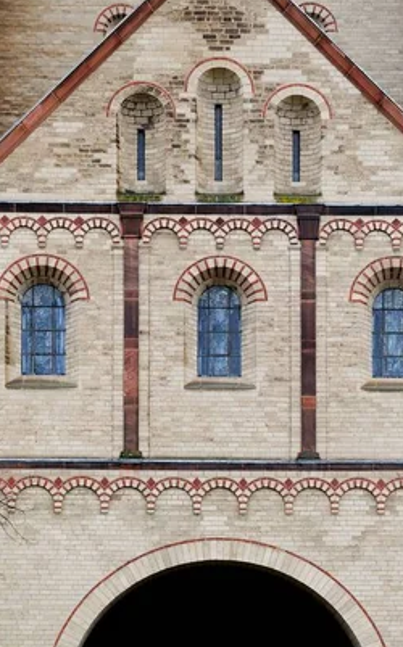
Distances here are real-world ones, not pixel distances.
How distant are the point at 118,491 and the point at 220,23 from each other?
24.7ft

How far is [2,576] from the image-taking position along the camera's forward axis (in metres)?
41.5

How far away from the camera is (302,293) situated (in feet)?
139

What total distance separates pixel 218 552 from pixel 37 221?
577 centimetres

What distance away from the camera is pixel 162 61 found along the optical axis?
43052 millimetres

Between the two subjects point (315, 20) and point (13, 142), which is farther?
point (315, 20)

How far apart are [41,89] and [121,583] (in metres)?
12.0

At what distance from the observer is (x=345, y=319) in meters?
42.5

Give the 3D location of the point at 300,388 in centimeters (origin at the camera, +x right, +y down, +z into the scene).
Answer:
(151, 100, 4226)

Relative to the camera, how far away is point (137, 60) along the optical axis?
1694 inches

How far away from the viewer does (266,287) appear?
4246 centimetres

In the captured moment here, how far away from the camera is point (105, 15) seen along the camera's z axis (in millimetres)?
50697

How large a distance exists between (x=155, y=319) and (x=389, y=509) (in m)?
4.59

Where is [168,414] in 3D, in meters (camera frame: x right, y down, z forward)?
(-0.50, 1.38, 42.18)

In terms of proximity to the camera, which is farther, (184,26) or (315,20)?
(315,20)

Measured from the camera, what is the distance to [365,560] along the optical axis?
137 feet

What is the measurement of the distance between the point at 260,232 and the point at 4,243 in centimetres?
393

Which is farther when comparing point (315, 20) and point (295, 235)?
point (315, 20)

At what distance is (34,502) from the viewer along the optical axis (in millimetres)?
41647

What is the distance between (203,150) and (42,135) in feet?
8.33

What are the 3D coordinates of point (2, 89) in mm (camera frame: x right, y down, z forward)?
(-3609, -4252, 50226)
